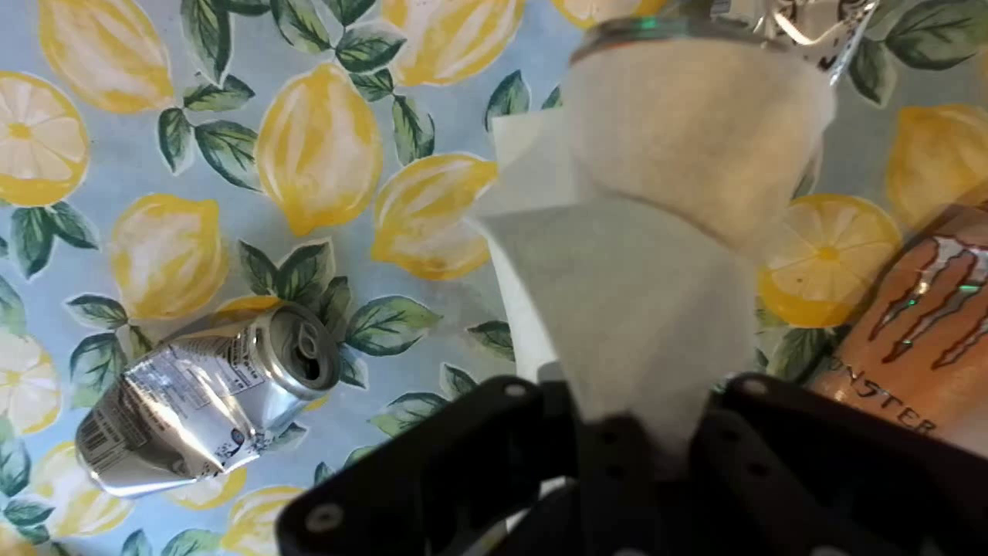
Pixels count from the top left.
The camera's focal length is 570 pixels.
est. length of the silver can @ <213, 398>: 0.151 meters
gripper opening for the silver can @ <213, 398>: 0.086 meters
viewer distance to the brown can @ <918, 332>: 0.277 meters
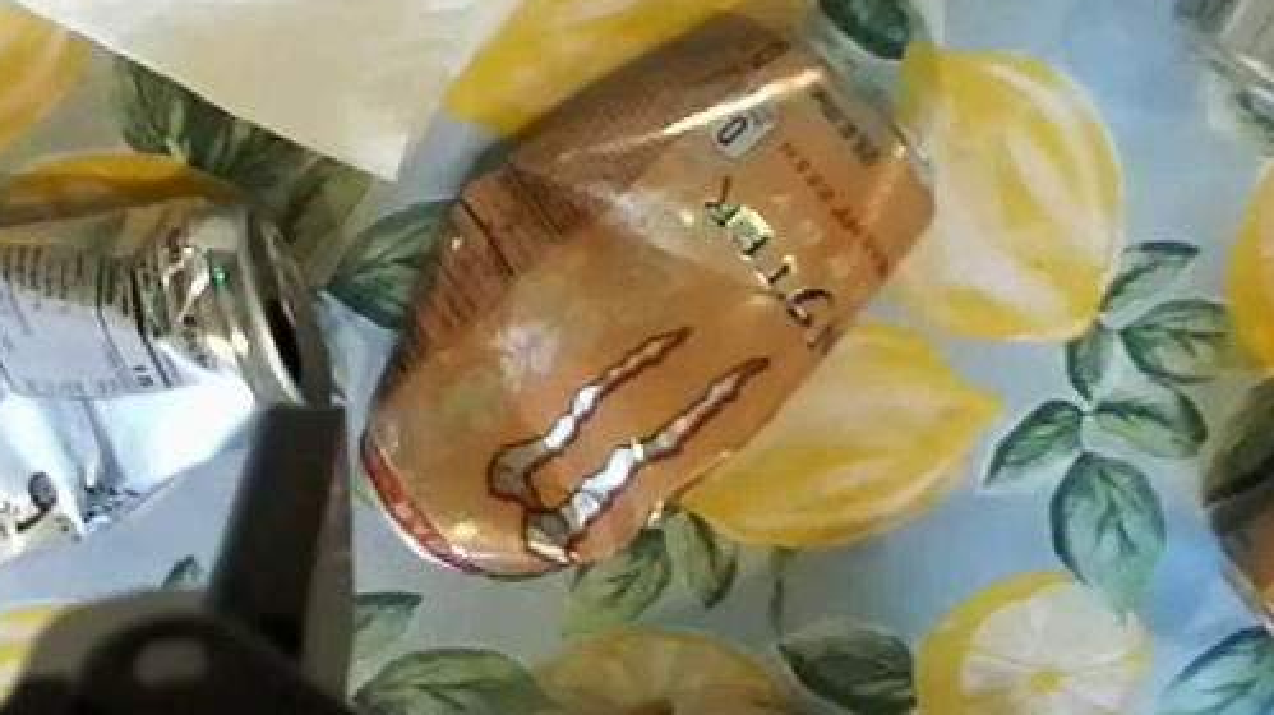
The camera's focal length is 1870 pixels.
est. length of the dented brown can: 0.143 meters
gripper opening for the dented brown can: 0.089 meters
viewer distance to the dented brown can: 0.423 meters
